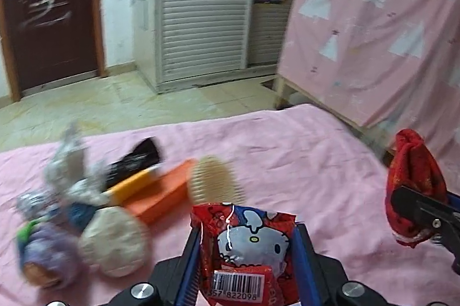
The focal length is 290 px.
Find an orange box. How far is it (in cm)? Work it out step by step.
Location: (156, 201)
Edges: (157, 180), (175, 207)
Span in the image = sqrt((175 - 157)**2 + (207 - 180)**2) = 32 px
Actual span ~ 3.1 cm
Depth = focal length * actual span / span in the image = 290 * 3.1 / 32 = 28.1 cm
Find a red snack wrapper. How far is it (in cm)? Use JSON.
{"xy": [246, 263], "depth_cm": 10.8}
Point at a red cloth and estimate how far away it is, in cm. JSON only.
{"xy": [413, 167], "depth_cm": 16.8}
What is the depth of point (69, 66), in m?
2.061
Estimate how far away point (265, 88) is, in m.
2.281
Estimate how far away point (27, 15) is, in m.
1.589
